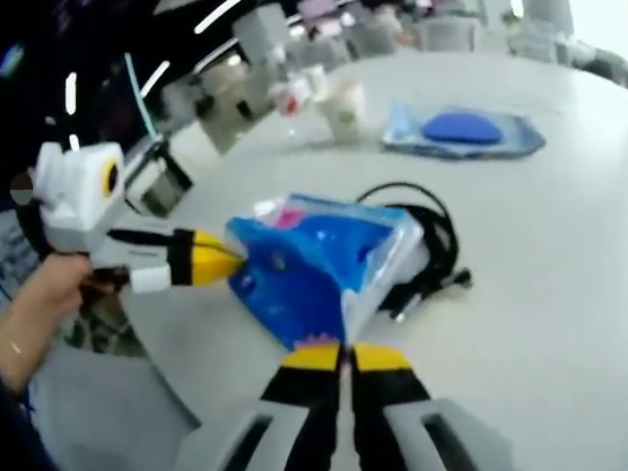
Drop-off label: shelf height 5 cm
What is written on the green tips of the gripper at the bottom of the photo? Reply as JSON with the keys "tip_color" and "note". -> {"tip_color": "yellow and black", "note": "The gripper tips are not green, and no writing can be made out on them."}
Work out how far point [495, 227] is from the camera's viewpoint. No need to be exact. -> approx. 16 centimetres
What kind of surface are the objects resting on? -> A white tabletop
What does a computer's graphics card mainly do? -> It processes and renders the images shown on the screen.
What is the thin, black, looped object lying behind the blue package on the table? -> It is a coiled black cable.
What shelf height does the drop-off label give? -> 5 cm
